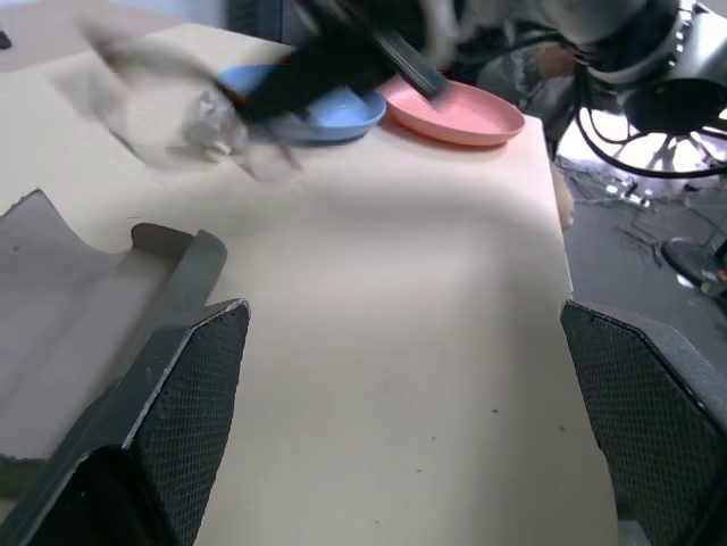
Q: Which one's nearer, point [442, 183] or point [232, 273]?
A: I'd say point [232, 273].
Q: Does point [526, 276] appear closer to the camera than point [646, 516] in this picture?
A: nope
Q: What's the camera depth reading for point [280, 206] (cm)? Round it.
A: It's about 36 cm away.
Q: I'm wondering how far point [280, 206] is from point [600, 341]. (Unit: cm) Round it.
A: About 31 cm.
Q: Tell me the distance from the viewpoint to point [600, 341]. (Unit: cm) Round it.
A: The depth is 9 cm.
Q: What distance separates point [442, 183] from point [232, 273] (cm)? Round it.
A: Around 25 cm, point to point.
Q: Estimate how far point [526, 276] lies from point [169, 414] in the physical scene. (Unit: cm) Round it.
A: Approximately 33 cm.
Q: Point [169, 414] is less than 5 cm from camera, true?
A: nope
